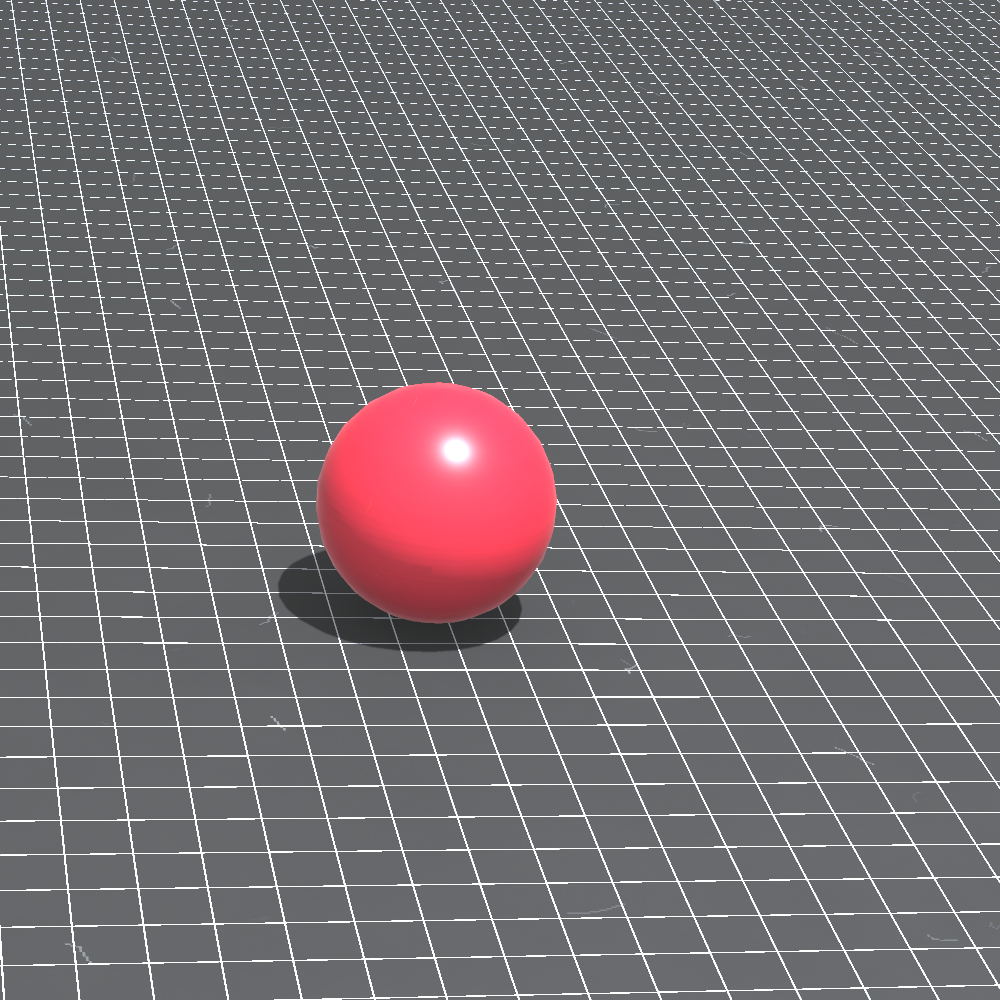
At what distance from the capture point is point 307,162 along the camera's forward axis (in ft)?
3.478

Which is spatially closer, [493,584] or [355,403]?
[493,584]

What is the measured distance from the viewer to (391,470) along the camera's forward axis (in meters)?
0.700

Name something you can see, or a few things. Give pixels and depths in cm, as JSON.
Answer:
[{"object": "ball", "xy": [436, 503], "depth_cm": 69.7}]

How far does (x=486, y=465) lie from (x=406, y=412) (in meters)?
0.023

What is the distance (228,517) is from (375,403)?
7.6cm

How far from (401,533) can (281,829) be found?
91 millimetres

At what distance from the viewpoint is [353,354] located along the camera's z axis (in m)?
0.892

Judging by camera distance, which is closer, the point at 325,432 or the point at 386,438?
the point at 386,438

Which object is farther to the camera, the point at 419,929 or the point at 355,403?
the point at 355,403

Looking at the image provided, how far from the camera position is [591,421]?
860 millimetres

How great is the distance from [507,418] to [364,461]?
0.035 metres

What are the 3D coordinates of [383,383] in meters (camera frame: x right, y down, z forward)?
(-0.033, -0.033, 0.873)

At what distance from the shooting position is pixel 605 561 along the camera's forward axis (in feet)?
2.536

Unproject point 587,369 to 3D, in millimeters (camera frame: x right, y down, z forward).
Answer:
(25, -38, 898)

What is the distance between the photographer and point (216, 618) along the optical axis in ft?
2.370

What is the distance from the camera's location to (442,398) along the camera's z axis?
711 millimetres

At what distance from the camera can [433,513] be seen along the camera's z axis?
2.287ft
